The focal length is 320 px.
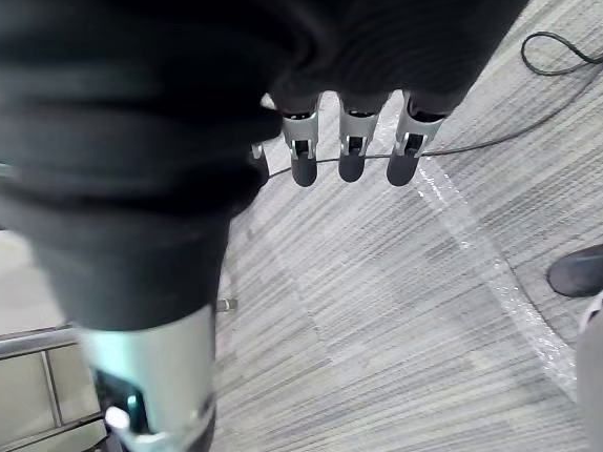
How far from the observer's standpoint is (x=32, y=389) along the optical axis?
123.6cm

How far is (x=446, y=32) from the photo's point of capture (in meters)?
0.066

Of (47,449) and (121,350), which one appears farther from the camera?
(47,449)

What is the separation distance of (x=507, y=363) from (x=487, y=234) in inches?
8.62

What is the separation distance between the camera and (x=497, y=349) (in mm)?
539

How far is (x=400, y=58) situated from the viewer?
7.1 cm

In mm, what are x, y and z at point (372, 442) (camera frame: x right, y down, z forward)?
(154, 469, 667)

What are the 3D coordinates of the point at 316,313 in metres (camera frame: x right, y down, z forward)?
(0.037, 0.214, 0.765)

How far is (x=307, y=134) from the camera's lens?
144 mm

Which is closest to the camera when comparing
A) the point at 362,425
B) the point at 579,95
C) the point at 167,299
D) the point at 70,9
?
the point at 70,9

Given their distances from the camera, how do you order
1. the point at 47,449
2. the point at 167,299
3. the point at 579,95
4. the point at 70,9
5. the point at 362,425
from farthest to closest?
the point at 47,449
the point at 362,425
the point at 579,95
the point at 167,299
the point at 70,9

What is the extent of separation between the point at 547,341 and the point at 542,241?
0.159 meters

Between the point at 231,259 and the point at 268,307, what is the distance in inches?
7.83

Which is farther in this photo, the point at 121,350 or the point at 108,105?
the point at 121,350

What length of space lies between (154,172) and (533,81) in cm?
65.8

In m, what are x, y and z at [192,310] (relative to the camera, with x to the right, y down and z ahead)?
(-0.025, 0.019, 0.071)

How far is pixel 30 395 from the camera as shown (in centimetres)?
122.1

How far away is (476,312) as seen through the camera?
559 millimetres

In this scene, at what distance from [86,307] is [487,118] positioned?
25.55 inches

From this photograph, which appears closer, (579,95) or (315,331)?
(579,95)

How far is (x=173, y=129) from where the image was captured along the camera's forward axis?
0.166 feet

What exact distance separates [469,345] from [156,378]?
0.621m

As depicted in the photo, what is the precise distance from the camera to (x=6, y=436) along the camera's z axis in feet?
3.606
